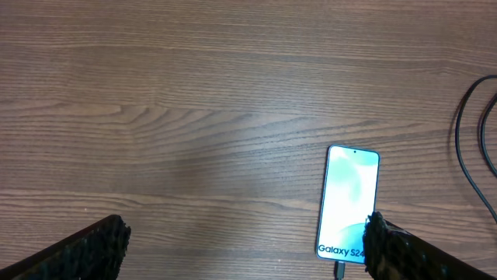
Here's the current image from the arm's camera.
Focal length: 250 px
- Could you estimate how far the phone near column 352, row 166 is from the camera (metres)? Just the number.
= 0.359
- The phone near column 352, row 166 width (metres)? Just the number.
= 0.075
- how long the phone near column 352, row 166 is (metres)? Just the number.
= 0.157
